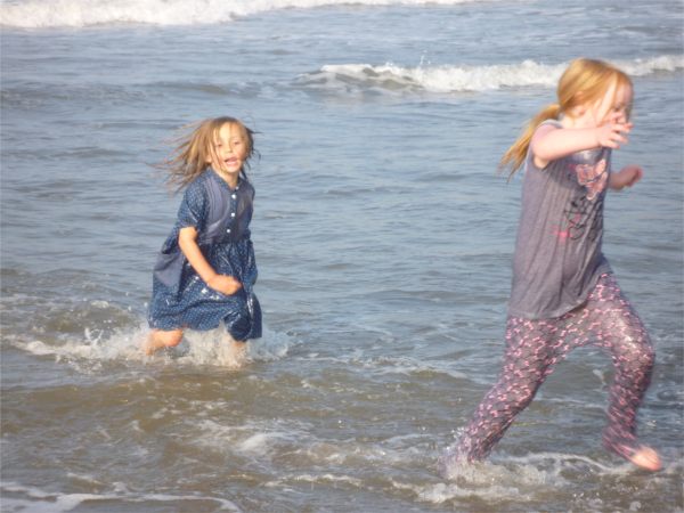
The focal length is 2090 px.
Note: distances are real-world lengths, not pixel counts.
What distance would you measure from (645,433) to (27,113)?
15.0 metres

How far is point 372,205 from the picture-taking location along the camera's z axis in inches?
640

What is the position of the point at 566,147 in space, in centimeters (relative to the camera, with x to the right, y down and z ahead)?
(72, -35, 672)

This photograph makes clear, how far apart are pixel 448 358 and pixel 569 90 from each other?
3.62 m

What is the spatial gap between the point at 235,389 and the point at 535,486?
2.34m

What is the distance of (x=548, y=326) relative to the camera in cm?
748

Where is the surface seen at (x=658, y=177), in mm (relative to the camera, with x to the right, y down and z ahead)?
(2685, -673, 17702)

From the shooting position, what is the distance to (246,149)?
32.3 ft

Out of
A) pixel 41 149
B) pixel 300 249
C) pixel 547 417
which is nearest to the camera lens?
pixel 547 417

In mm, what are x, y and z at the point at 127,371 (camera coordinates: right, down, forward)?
(-1064, 567, 10324)

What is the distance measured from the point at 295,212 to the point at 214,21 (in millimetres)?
27289

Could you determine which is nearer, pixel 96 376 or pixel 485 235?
pixel 96 376

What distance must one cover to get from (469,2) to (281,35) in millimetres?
12451

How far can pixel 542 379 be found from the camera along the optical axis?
25.3 feet

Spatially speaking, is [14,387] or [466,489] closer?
[466,489]

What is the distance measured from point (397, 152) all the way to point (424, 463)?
1173 centimetres

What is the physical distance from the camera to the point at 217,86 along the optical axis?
27.0 m

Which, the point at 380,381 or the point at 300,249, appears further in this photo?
the point at 300,249

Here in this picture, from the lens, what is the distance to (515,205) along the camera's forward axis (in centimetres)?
1628

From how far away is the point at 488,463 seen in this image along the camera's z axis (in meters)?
8.15

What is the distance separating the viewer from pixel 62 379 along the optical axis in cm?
1006

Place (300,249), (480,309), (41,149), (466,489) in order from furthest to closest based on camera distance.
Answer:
(41,149) → (300,249) → (480,309) → (466,489)

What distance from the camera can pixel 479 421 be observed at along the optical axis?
7.80 meters
